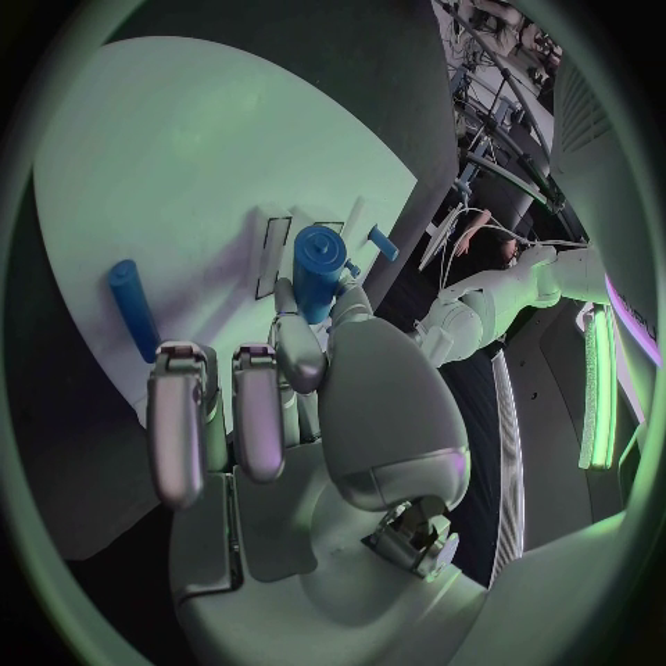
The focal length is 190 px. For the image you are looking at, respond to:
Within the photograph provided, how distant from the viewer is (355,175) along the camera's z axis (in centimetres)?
14.7

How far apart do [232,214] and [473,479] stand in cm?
173.8

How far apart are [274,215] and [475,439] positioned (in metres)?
1.868

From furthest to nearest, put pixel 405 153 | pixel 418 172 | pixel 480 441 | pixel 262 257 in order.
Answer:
pixel 480 441 > pixel 418 172 > pixel 405 153 > pixel 262 257

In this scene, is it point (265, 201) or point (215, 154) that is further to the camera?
point (265, 201)

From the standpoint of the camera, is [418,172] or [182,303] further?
[418,172]

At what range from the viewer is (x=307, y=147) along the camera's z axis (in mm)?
97

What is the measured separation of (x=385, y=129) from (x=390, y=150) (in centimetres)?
2.9

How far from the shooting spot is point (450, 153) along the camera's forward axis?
11.38 inches

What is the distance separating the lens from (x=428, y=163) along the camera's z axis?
244mm

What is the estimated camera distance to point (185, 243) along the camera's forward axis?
77 millimetres

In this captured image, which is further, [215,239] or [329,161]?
[329,161]

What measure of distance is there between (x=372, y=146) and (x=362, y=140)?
18 mm

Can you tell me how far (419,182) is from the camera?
27.2cm

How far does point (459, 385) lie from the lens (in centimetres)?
147.5

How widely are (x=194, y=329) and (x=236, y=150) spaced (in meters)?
0.099

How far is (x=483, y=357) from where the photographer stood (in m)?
2.069

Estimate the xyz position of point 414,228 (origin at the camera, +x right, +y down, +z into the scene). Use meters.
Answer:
(0.228, -0.219, 0.436)

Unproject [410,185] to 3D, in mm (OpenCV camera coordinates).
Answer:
(129, -185, 244)

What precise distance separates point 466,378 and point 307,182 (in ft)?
6.951

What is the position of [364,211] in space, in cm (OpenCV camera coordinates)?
(4.0, -10.7, 18.9)

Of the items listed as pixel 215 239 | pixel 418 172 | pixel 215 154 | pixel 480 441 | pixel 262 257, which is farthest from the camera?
pixel 480 441

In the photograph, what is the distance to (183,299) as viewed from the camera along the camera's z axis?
95 mm
